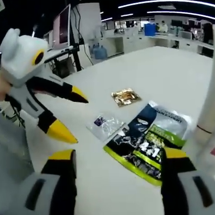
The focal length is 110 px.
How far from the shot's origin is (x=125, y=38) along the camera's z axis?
97.76 inches

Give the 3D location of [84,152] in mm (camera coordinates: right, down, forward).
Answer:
(-43, 80, 182)

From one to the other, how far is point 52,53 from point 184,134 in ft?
2.169

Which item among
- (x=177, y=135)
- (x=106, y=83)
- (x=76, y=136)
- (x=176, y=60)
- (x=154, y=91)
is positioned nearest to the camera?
(x=177, y=135)

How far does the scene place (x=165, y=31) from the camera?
11.376ft

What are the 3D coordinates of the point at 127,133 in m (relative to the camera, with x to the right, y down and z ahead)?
(0.035, 0.047, 0.196)

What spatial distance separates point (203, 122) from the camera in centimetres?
12.2

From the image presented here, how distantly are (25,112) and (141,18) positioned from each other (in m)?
5.804

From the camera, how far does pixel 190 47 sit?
4.557ft

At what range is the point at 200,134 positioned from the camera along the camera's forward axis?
0.428 feet

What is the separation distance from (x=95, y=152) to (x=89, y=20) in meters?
4.511

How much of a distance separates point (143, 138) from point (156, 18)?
580.6 centimetres

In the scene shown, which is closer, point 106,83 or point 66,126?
point 66,126

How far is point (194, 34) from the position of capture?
227.4cm

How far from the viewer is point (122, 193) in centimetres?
11.6

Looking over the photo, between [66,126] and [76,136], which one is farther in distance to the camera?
[66,126]

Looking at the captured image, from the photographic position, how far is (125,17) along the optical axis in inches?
158.61

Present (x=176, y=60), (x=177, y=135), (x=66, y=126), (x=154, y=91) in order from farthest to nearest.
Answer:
(x=176, y=60) → (x=154, y=91) → (x=66, y=126) → (x=177, y=135)

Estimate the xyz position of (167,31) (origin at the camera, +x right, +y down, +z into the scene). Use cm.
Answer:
(259.2, -335.8, 347.3)

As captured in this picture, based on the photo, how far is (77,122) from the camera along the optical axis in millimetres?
247

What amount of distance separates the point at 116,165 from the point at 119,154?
0.020 meters

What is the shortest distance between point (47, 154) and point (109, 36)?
3649mm

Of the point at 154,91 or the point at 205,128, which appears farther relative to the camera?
the point at 154,91
